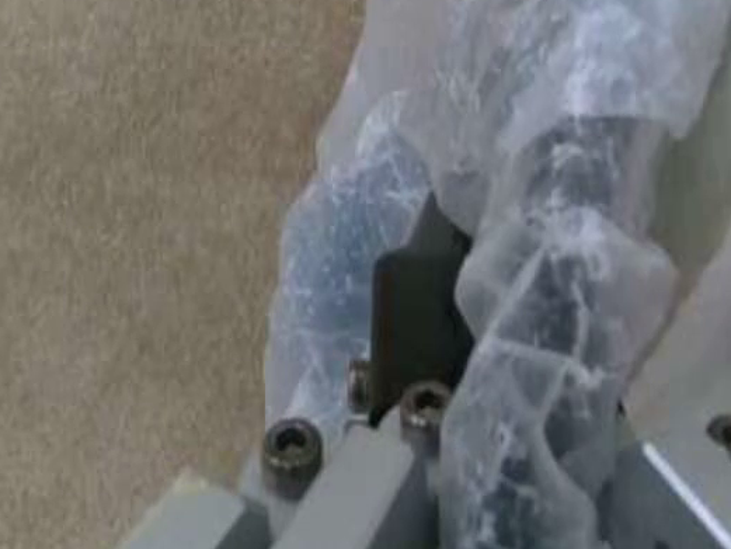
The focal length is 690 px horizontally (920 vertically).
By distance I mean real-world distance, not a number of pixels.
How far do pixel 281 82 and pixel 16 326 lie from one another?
0.175 meters

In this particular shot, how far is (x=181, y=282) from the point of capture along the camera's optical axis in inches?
15.04

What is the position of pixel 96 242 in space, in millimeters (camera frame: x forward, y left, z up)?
(380, 147, 14)

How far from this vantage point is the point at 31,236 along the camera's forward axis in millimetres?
377

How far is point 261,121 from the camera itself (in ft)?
1.310

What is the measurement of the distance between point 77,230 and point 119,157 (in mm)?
38

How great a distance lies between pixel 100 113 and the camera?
0.391 m

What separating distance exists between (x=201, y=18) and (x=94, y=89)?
2.65 inches

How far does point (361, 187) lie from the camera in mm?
146

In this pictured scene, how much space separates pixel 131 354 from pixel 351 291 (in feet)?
0.860

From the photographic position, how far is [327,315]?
145mm

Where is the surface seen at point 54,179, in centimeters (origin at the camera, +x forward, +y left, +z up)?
(38.3, 17.1, 4.0)

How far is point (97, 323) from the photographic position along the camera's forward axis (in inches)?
14.74

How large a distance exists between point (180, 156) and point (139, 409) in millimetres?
107

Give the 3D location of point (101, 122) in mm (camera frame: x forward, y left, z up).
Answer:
(390, 148, 64)

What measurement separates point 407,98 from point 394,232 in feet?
0.071

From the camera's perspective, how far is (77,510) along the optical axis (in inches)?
14.16

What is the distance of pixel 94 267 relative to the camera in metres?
0.379
